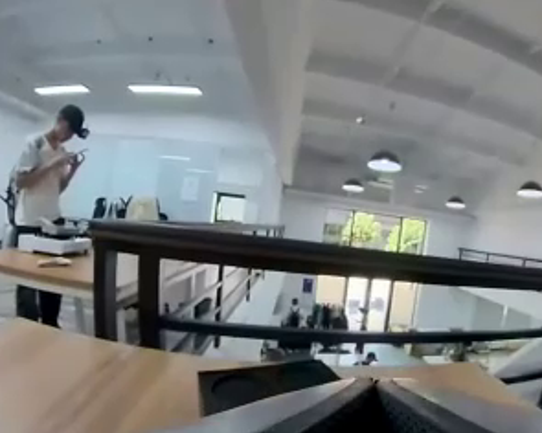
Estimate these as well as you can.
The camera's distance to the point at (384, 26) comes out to 10.0 ft.
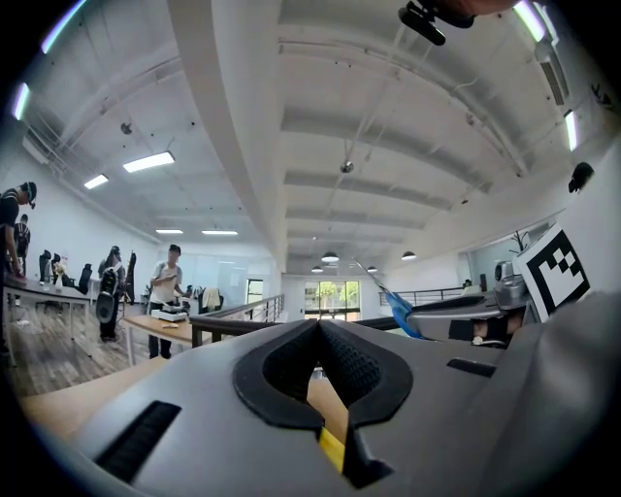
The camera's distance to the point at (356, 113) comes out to 5.8 ft.
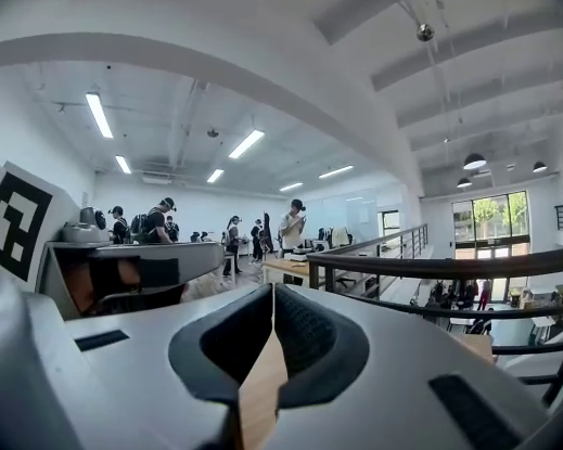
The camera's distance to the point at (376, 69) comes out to 6.2 ft.
